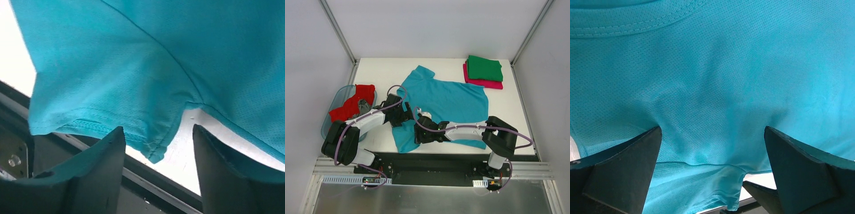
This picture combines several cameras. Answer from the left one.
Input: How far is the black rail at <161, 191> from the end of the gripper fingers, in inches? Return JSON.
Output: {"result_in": 3.2}
